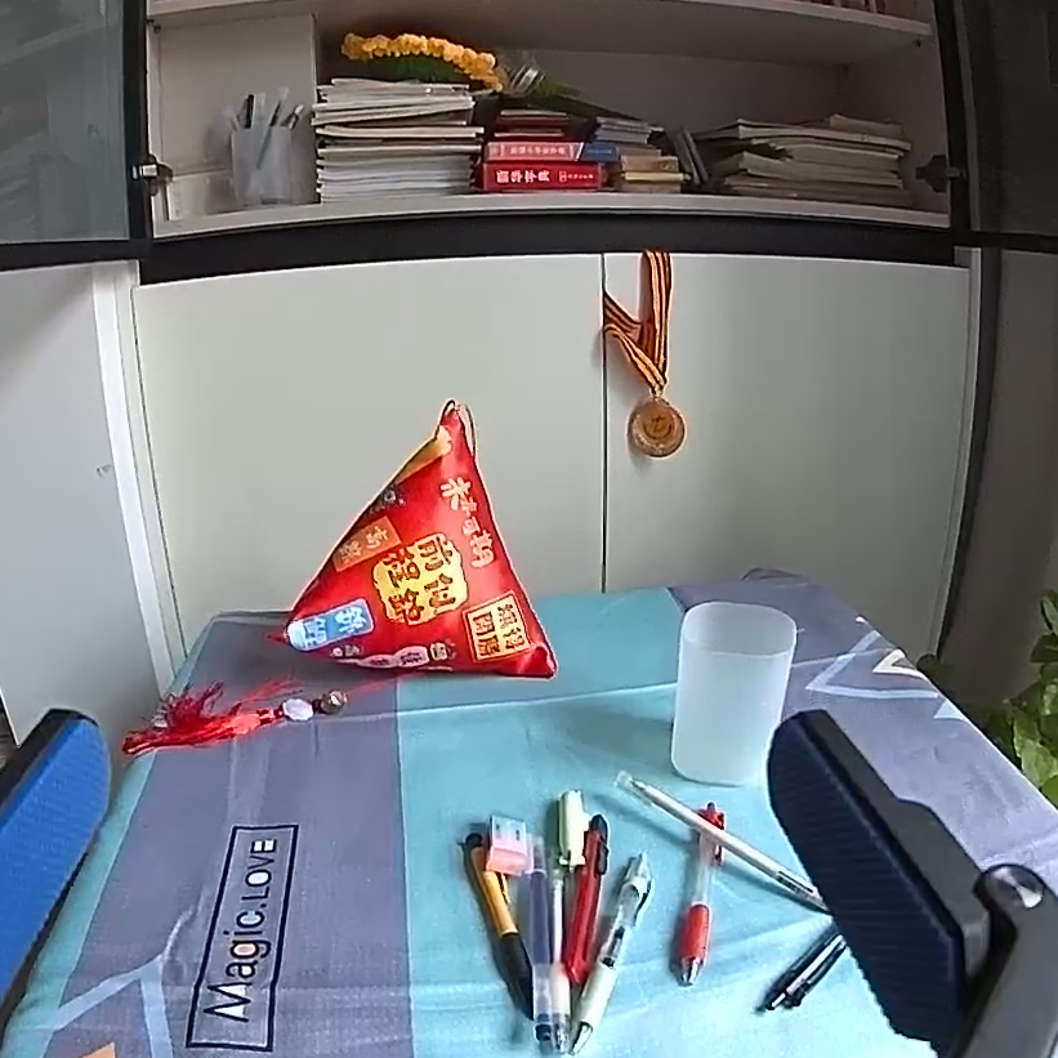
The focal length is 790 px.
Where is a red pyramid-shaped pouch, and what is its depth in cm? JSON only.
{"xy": [419, 588], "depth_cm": 55.0}
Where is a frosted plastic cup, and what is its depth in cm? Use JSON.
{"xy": [755, 682], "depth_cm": 42.1}
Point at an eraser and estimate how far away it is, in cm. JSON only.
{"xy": [505, 833], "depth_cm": 40.4}
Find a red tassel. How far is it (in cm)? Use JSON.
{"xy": [190, 717], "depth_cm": 53.5}
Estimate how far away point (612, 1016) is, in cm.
29.0
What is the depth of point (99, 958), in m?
0.32
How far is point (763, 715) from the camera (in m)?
0.43
